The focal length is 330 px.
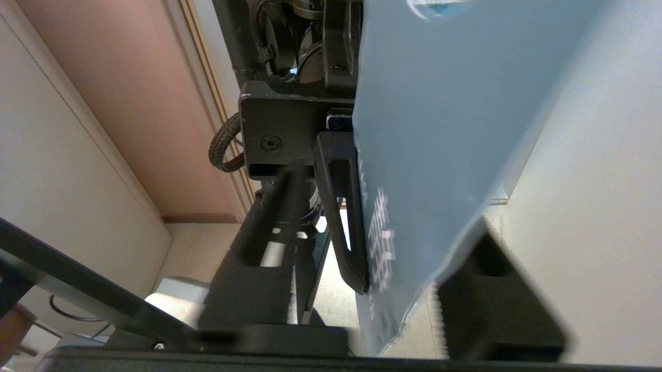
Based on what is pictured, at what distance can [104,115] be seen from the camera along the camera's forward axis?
1045 mm

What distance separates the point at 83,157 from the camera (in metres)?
0.981
